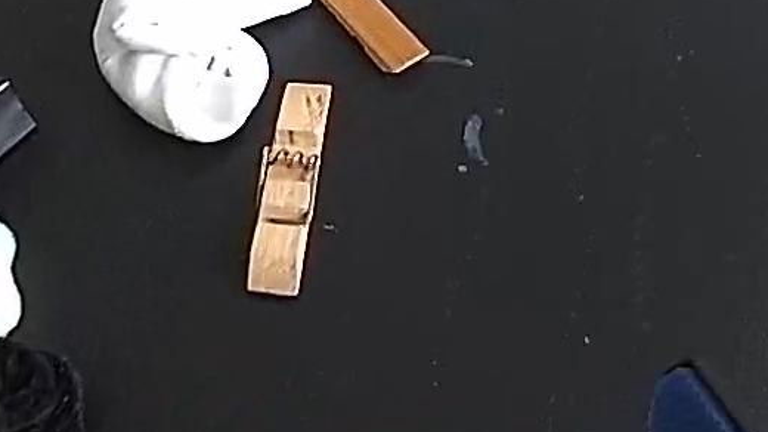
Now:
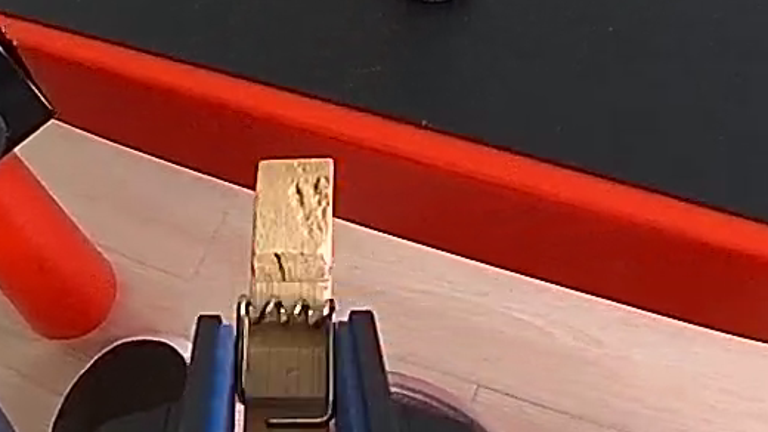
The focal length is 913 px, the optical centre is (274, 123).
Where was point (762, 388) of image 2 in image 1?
out of view
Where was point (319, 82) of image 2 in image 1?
out of view
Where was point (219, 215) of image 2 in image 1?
out of view
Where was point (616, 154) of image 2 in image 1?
out of view
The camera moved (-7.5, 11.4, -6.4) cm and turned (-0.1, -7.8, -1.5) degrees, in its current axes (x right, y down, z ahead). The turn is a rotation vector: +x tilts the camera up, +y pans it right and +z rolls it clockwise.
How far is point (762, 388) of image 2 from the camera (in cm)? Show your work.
Same point in image 1: out of view, so can't triangulate
Estimated depth ≈ 60.0 cm
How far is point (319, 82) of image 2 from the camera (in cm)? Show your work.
Same point in image 1: out of view, so can't triangulate
Estimated depth ≈ 25.0 cm
